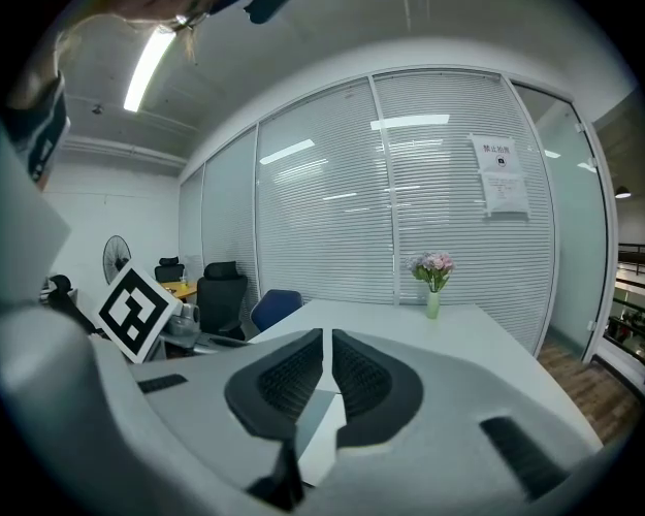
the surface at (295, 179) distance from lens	1076 mm
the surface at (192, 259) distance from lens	1943 mm
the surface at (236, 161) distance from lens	1363 mm
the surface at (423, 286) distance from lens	782 mm
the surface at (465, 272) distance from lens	669 mm
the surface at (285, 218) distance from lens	1141 mm
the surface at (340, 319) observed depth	743 mm
